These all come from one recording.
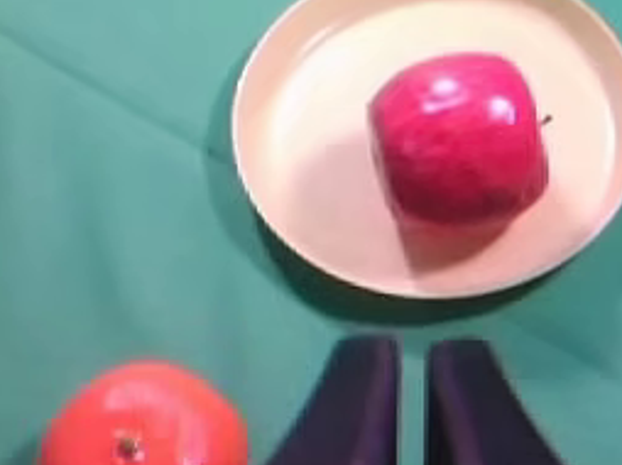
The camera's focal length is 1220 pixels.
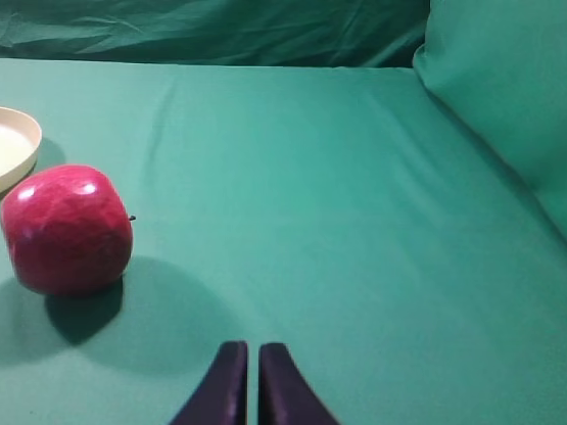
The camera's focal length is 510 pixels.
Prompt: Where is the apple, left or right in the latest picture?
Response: left

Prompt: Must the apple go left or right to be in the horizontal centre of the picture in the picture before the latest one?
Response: left

